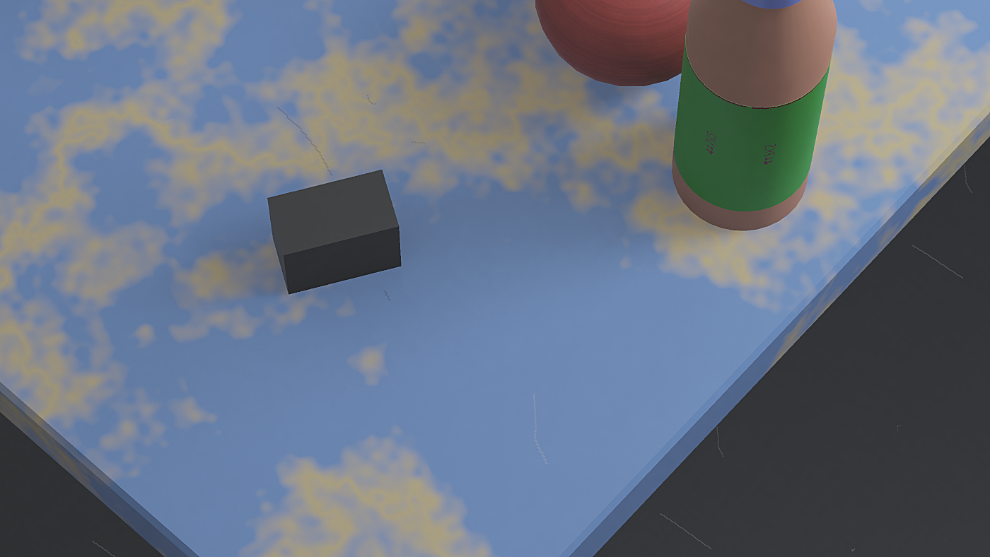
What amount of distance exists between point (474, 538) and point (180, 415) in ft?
0.351

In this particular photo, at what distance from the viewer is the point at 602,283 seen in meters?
1.119

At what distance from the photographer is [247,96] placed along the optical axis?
114.9 centimetres

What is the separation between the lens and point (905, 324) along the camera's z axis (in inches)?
84.21

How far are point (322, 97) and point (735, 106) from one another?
0.170 m

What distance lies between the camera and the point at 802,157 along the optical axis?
109.5 cm

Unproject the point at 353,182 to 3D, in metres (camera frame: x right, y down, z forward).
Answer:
(-0.047, -0.032, 1.100)

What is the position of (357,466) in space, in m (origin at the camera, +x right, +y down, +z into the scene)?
(-0.045, 0.062, 1.090)

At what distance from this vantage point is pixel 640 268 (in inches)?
44.14

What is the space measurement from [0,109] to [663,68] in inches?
9.11

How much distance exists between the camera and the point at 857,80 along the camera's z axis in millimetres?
1152

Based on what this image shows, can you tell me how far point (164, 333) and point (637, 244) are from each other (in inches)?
6.43

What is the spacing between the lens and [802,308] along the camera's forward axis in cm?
111.7

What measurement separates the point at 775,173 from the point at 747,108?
4.9 cm

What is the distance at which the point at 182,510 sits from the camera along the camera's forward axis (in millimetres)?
1084

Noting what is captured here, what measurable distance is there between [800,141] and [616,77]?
0.076m

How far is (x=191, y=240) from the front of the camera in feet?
3.693

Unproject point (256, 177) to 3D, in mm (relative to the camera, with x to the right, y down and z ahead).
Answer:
(-82, -35, 1136)
